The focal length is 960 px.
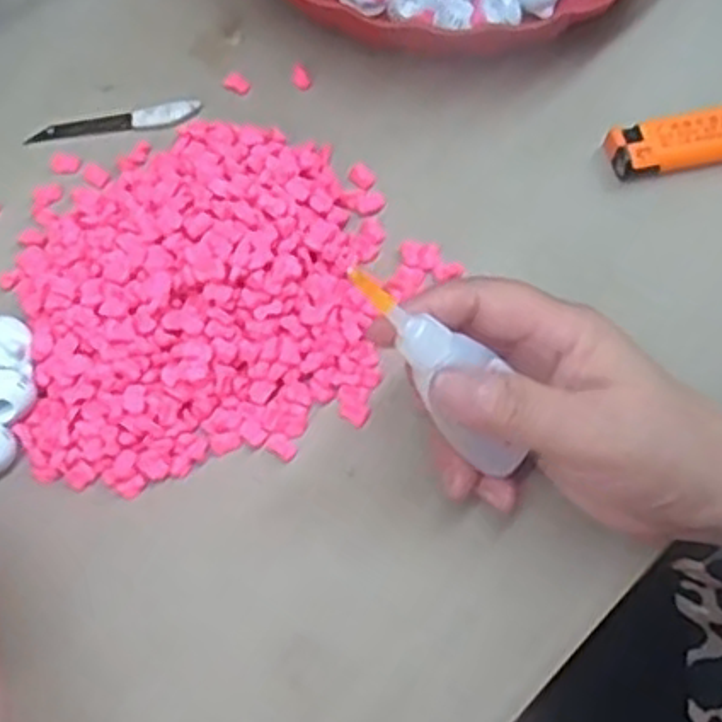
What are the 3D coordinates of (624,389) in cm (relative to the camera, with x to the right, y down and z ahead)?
(8.6, 0.9, 31.6)

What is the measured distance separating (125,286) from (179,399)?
0.163 ft

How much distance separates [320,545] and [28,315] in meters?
0.157

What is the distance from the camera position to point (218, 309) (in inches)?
14.91

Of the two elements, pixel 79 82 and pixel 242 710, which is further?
pixel 79 82

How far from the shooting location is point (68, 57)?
0.473 meters

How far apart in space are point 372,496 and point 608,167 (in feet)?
0.594

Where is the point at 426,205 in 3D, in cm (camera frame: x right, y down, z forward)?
(2.8, -6.8, 41.6)

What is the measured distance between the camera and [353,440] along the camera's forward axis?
1.244 feet

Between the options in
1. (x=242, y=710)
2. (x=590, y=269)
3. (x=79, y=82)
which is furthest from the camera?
(x=79, y=82)

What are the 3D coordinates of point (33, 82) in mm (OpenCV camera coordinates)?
(-160, -136, 464)

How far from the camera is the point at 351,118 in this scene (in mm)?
442

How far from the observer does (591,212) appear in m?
0.417

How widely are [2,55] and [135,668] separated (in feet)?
1.006

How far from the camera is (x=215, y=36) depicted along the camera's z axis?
47.2 cm

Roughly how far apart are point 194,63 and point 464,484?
0.256m

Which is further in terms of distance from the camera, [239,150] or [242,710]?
[239,150]

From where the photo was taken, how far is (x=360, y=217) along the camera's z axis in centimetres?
42.0

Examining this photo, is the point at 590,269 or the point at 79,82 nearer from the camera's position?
the point at 590,269

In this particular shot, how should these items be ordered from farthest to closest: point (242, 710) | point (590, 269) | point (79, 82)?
point (79, 82)
point (590, 269)
point (242, 710)

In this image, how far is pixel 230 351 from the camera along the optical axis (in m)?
0.380

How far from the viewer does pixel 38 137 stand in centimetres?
44.6

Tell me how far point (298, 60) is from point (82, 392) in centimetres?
19.2
